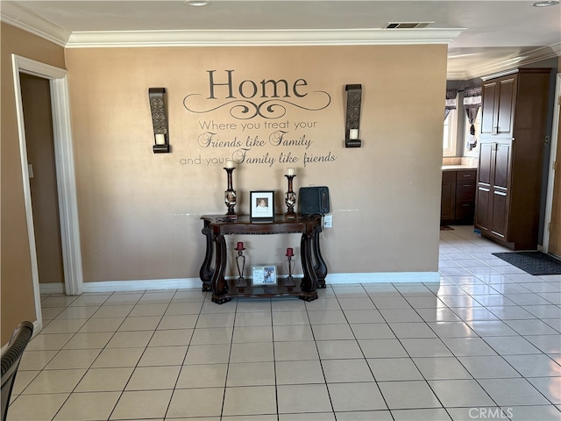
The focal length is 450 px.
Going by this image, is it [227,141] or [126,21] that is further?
[227,141]

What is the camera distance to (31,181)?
13.2 ft

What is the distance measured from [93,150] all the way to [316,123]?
6.62 ft

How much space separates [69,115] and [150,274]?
1.59 metres

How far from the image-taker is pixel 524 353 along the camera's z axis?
289 cm

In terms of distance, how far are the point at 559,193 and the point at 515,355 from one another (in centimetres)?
293

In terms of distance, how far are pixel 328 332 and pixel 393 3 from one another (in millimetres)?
2336

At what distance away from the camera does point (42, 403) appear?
95.2 inches

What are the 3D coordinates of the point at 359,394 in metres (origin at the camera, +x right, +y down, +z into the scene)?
(0.44, 1.01, 2.45)

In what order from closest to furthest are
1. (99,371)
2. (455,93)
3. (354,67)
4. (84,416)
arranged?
1. (84,416)
2. (99,371)
3. (354,67)
4. (455,93)

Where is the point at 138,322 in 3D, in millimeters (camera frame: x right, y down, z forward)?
(-1112, 872, 3480)

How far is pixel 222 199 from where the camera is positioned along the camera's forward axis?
4105 mm

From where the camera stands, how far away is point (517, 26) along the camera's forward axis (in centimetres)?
381

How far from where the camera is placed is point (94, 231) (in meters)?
4.09

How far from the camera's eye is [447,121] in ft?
24.7

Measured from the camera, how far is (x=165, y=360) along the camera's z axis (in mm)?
2873

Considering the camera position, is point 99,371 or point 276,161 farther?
point 276,161

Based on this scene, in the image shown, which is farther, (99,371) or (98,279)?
(98,279)

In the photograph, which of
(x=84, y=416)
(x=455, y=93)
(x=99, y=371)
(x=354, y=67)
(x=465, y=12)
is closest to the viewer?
(x=84, y=416)

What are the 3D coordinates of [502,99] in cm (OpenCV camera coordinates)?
(269, -134, 540)

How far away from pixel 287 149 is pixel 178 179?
1034 millimetres

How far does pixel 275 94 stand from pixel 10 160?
2.15 meters

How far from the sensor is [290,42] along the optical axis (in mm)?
3908
